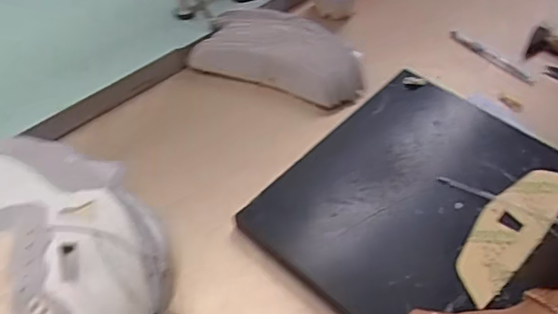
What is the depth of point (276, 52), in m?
0.668
